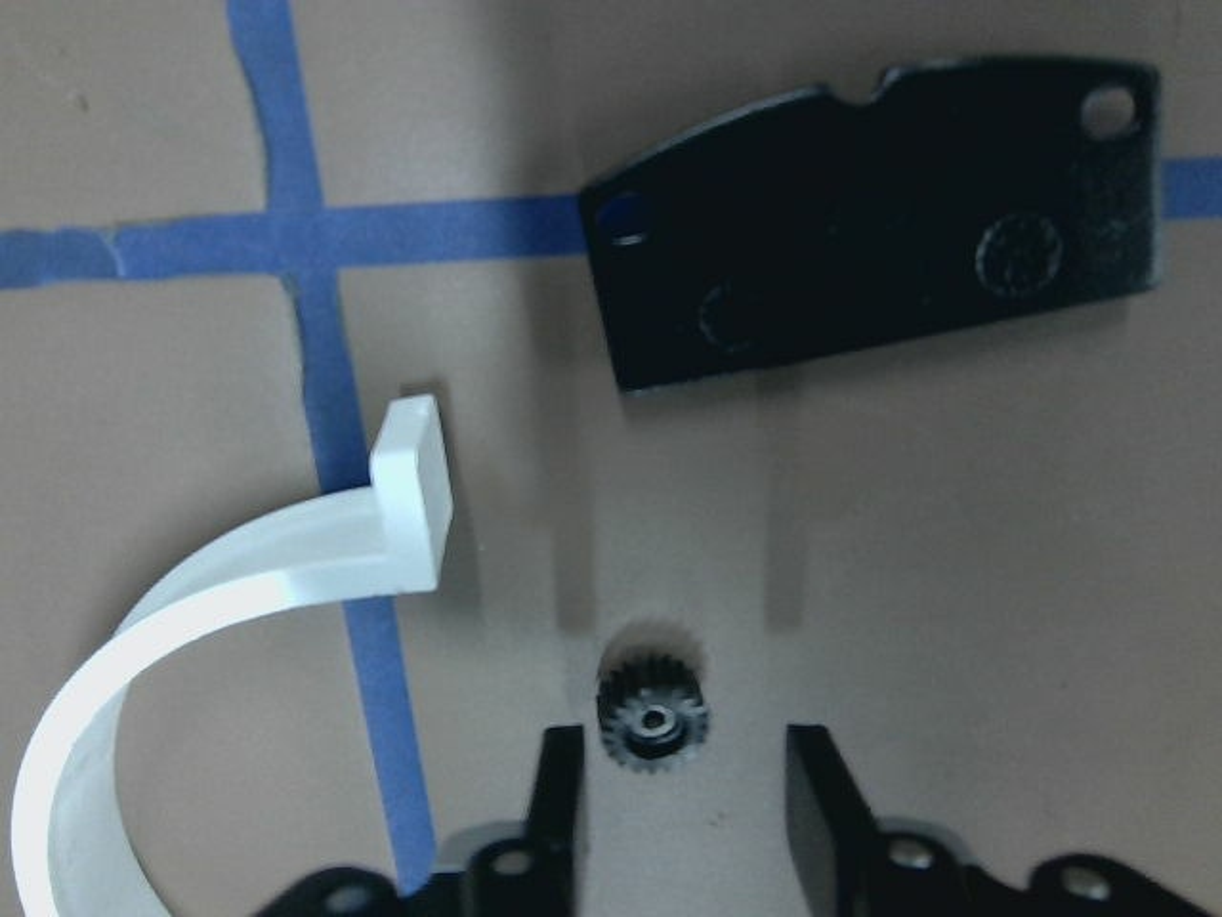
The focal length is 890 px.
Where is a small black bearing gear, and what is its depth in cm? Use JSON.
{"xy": [652, 702], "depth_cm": 17.6}
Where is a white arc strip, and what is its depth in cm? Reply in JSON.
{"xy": [363, 543], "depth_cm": 14.9}
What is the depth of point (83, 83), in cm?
14.0
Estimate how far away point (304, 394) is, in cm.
16.0
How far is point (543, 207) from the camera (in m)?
0.15
